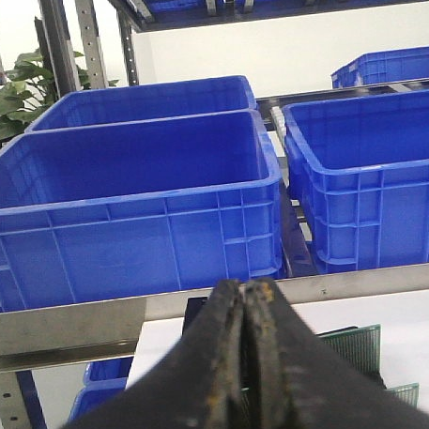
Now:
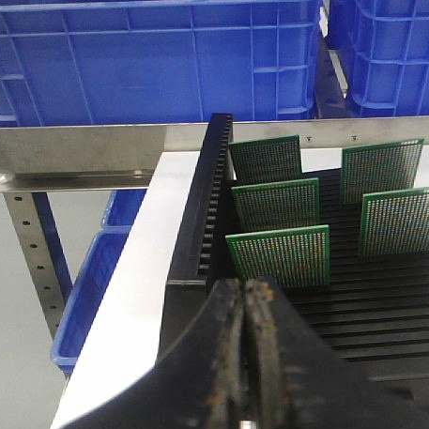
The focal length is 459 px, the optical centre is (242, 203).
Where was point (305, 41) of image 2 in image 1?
[268, 215]
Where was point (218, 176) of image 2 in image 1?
hidden
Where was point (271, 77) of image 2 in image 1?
[241, 246]
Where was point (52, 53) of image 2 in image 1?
[37, 245]
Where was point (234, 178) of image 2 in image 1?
hidden
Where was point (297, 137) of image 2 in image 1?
hidden
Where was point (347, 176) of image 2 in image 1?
hidden
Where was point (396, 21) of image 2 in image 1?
[344, 194]
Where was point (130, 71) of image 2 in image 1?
[110, 253]
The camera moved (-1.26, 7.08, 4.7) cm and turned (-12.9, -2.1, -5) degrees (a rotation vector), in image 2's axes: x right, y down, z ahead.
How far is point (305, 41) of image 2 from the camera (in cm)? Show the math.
Same point in image 1: (268, 215)
Lens distortion: small
Corrected for the turn = (268, 215) rotated by (12.9, 2.1, 5) degrees = (289, 113)
Shift in y = 113 - 41 = 72 px
Pixels from centre = 113 - 203 = -90 px
Depth = (focal length · move down - pixels from centre · move ahead) / shift = (459 · 7.08 - (-90) · 4.7) / 72 = (3249.72 - (-423)) / 72 = 3672.72 / 72 = 51.0 cm
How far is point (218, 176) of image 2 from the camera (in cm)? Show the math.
Same point in image 1: hidden, so can't triangulate
Estimated depth ≈ 33.1 cm
